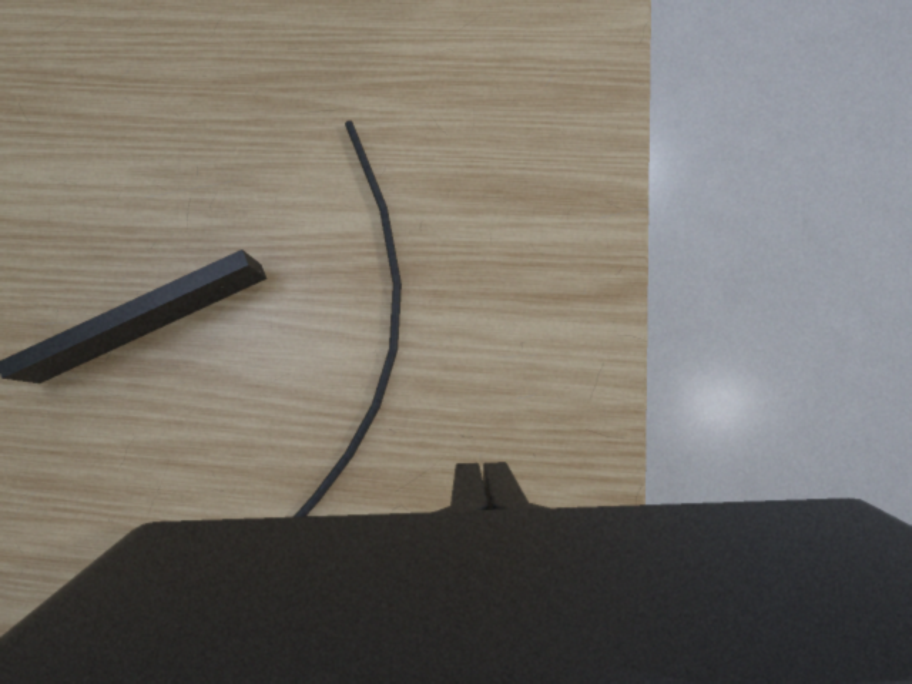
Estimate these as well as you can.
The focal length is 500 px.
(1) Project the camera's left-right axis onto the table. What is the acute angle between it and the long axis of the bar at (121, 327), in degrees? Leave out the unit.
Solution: 25
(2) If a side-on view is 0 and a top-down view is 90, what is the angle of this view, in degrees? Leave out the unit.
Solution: 77
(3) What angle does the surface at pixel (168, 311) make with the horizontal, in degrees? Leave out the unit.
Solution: 89
